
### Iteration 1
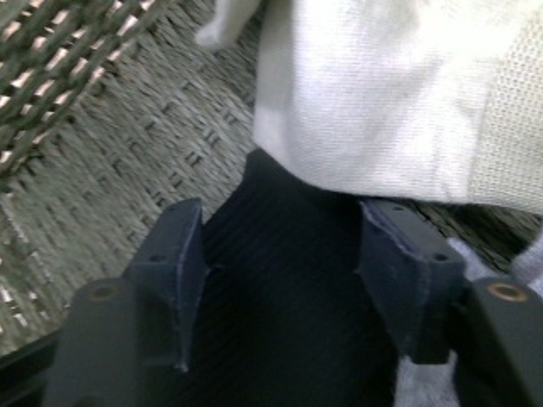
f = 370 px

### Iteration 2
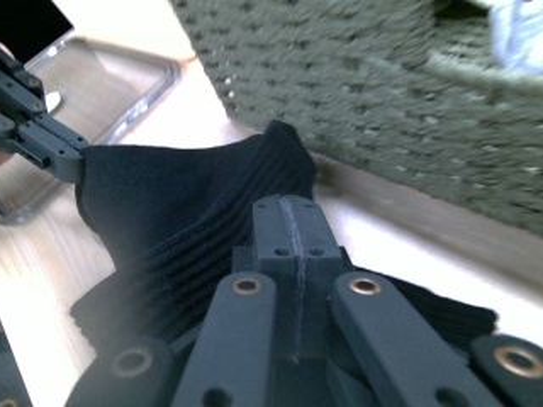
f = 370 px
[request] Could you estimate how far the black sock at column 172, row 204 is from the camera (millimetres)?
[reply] 179 mm
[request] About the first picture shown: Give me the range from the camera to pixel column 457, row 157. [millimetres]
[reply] 103 mm
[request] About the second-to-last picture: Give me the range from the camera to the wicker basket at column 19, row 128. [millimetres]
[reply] 143 mm
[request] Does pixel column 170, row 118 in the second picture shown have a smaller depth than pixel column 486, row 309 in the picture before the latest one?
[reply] no
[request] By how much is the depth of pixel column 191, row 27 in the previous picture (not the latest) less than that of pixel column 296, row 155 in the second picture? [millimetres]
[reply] 29 mm
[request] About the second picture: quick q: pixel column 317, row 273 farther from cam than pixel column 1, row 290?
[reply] no
